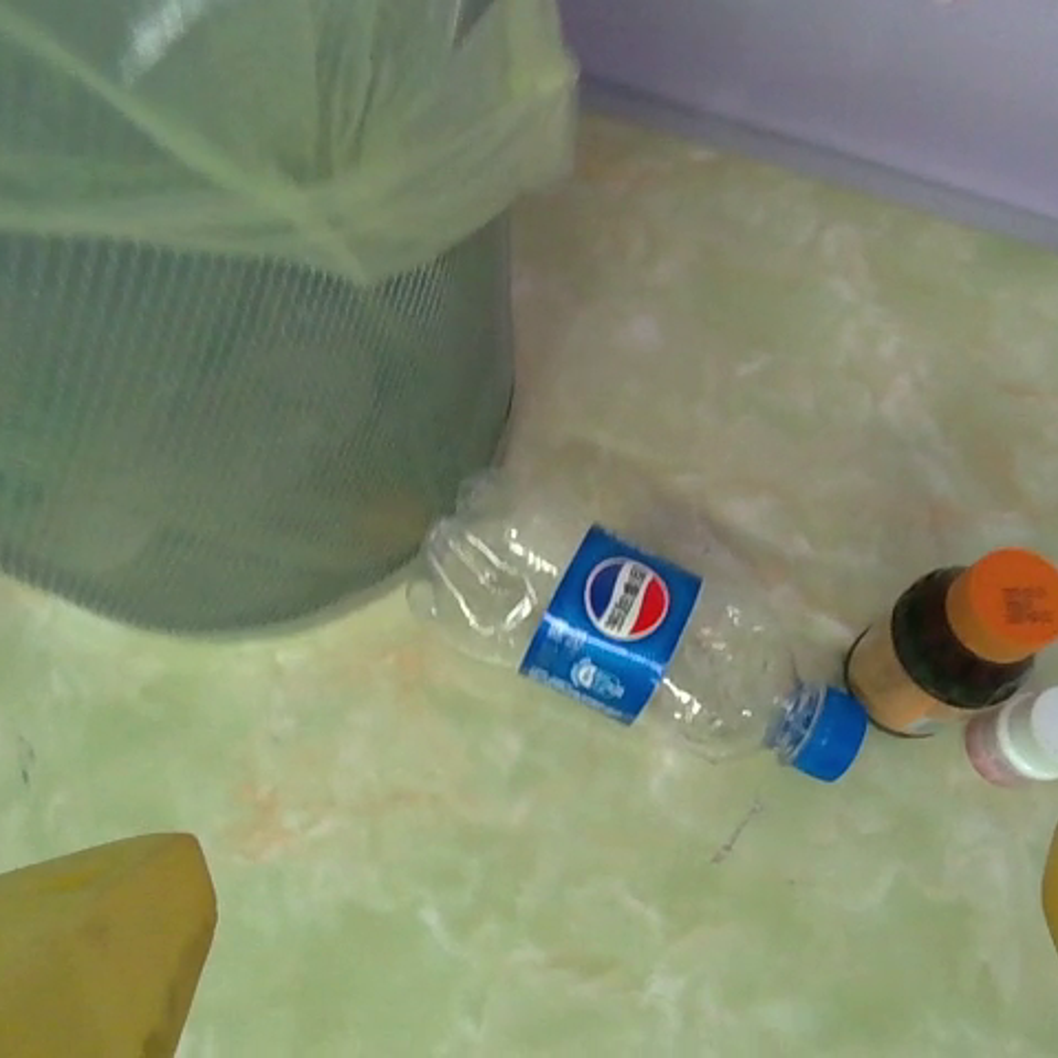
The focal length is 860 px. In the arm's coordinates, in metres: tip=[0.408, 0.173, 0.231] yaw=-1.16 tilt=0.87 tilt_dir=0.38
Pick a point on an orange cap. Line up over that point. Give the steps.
Orange cap: pixel (1012, 600)
Where the gripper would land: (602, 906)
Gap right in the image ≈ 0.110 m
Gap up in the image ≈ 0.072 m
Image right, in the arm's axes = (cos(yaw), sin(yaw)) = (cos(-1.16), sin(-1.16)) = (0.399, -0.917)
Image up, in the arm's axes = (-sin(yaw), cos(yaw)) = (0.917, 0.399)
Move = gap right × image right + gap up × image up = 0.110 × (0.399, -0.917) + 0.072 × (0.917, 0.399) = (0.110, -0.072) m
New position = tip + move = (0.408, 0.173) + (0.110, -0.072) = (0.518, 0.101) m
Distance to move = √(0.110² + (-0.072)²) = 0.131 m
Lined up to begin with (within 0.02 m)? 0.131 ≥ 0.02, so no
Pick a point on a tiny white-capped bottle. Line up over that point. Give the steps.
Tiny white-capped bottle: pixel (1041, 735)
Where the gripper would land: (602, 906)
Gap right in the image ≈ 0.137 m
Gap up in the image ≈ 0.046 m
Image right, in the arm's axes = (cos(yaw), sin(yaw)) = (cos(-1.16), sin(-1.16)) = (0.399, -0.917)
Image up, in the arm's axes = (-sin(yaw), cos(yaw)) = (0.917, 0.399)
Move = gap right × image right + gap up × image up = 0.137 × (0.399, -0.917) + 0.046 × (0.917, 0.399) = (0.097, -0.107) m
New position = tip + move = (0.408, 0.173) + (0.097, -0.107) = (0.505, 0.066) m
Distance to move = √(0.097² + (-0.107)²) = 0.144 m
Lined up to begin with (within 0.02 m)? 0.144 ≥ 0.02, so no
